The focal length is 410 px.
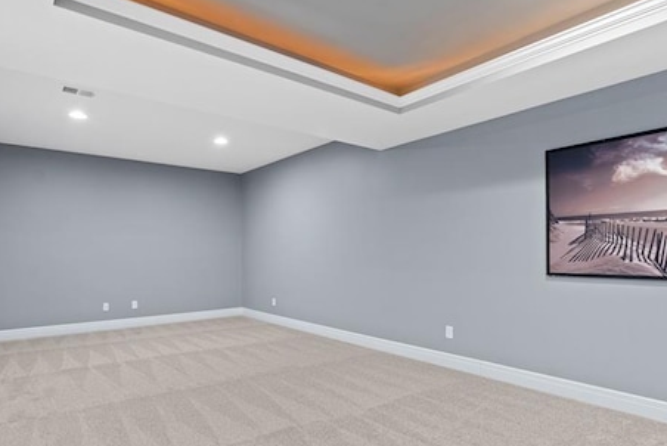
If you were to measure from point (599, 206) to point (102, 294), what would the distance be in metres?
6.48

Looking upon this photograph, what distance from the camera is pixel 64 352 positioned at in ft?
15.6

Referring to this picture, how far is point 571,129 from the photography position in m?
3.60

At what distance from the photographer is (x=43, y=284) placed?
18.7ft

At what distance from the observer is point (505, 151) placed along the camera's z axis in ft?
13.2

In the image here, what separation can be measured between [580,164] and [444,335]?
2073 mm

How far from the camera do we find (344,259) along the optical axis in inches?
223

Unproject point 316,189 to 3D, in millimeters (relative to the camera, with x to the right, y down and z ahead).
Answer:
(-269, -479, 6174)

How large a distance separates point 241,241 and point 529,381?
548 cm

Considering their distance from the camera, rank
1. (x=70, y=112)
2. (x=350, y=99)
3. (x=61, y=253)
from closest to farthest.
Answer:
(x=350, y=99) → (x=70, y=112) → (x=61, y=253)

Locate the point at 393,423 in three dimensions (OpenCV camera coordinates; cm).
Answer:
(42, 144, 287)

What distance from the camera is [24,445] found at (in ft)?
7.92

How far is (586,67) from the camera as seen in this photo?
120 inches

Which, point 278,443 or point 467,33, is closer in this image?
point 278,443

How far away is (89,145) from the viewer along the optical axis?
5.72m

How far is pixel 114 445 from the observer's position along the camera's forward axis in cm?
244

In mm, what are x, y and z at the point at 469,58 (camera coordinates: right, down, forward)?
(1104, -1330, 3519)

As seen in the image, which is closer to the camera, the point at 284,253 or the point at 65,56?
the point at 65,56

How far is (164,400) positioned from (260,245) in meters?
4.19

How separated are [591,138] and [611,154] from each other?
22 centimetres

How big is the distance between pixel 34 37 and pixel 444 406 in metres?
3.81

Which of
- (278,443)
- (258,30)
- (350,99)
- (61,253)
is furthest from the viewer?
(61,253)

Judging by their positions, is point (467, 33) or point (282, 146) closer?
point (467, 33)
